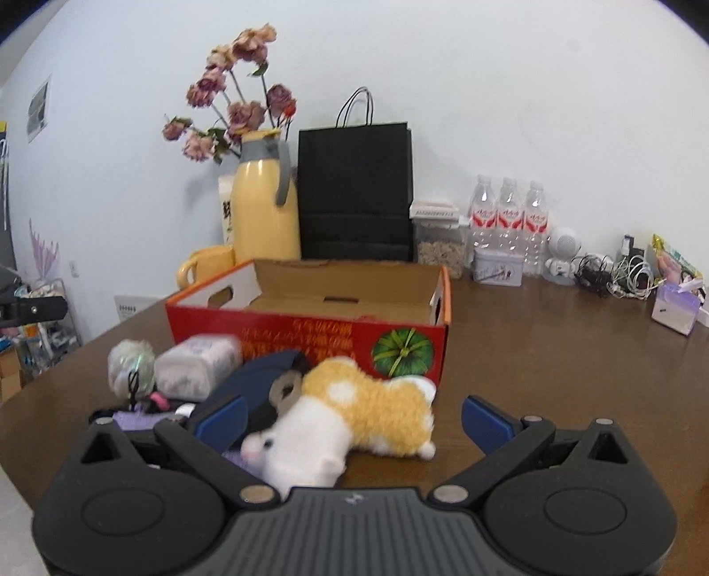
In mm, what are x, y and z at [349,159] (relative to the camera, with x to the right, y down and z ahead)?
(-15, -340, 647)

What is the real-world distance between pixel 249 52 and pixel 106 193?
0.99 metres

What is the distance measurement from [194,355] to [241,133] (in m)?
0.52

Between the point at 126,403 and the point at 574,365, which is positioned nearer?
the point at 126,403

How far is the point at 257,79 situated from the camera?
27.58 inches

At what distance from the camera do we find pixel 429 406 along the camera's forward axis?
232 millimetres

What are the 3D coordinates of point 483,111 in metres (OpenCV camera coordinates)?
(0.294, -0.481, 0.614)

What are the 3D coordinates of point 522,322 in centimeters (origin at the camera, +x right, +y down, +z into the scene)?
(25.5, 0.5, 46.3)

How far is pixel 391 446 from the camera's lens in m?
0.22

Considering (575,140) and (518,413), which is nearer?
(518,413)

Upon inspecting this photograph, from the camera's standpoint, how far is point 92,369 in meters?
0.34

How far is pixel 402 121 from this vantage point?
67.4cm

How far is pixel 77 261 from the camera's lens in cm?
116.0

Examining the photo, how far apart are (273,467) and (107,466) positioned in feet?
0.45

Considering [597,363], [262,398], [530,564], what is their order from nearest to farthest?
1. [530,564]
2. [262,398]
3. [597,363]

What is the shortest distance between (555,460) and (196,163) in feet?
3.53

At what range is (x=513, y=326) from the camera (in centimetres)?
45.1

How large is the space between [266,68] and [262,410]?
0.60 meters

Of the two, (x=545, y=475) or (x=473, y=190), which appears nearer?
(x=545, y=475)

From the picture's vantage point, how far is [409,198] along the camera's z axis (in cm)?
63.8

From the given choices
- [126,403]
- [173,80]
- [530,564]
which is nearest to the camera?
[530,564]

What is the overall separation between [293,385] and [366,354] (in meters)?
0.11

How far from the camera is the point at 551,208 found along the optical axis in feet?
2.16
